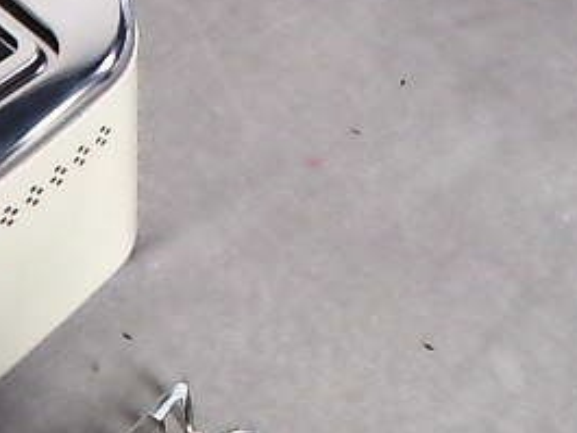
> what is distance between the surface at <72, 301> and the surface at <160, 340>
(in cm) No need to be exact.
Roughly 5 cm.
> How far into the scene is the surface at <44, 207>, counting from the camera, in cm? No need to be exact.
Roughly 41 cm.
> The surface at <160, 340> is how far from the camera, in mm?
Roughly 530 mm.
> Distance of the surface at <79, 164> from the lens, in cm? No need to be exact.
Roughly 41 cm.
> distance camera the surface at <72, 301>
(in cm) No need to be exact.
Roughly 50 cm.
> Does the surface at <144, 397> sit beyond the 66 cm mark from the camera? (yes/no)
No.
